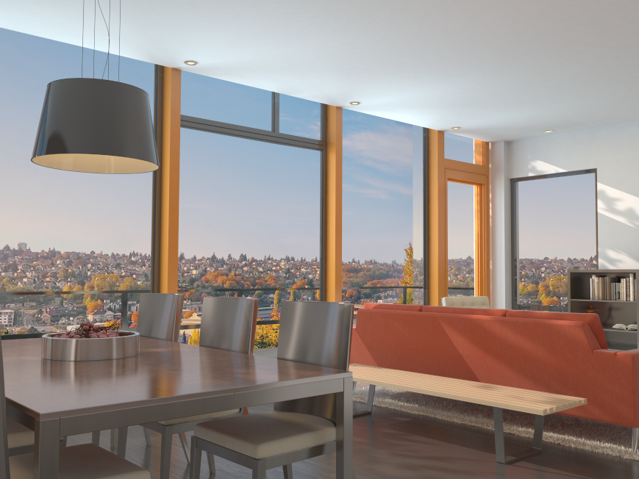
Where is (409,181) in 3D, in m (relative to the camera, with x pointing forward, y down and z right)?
(9.13, -0.82, 1.26)

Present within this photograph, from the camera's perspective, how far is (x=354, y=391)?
18.8ft

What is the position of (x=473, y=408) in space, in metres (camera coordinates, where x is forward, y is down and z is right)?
(5.07, 1.33, 1.21)

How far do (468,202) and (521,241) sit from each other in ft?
3.35

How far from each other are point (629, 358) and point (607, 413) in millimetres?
400

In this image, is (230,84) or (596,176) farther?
(596,176)

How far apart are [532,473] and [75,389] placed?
254 cm

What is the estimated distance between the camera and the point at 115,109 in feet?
9.53

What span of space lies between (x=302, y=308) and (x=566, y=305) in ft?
23.9

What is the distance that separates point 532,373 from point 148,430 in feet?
8.24

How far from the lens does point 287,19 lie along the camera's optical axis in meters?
5.28

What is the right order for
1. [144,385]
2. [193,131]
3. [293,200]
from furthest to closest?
[293,200] → [193,131] → [144,385]

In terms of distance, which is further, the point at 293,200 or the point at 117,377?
the point at 293,200

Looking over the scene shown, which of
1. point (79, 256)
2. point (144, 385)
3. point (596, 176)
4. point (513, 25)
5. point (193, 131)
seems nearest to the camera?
point (144, 385)

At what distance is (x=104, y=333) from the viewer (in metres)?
3.03

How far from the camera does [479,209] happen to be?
32.8ft

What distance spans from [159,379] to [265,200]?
523 cm

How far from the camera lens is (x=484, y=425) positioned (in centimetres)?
461

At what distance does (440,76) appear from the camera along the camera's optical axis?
266 inches

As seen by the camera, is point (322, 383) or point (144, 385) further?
point (322, 383)

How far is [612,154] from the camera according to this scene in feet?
28.8

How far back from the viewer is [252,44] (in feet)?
19.3

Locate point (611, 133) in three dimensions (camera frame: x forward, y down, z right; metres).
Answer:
(8.80, -1.45, 3.98)
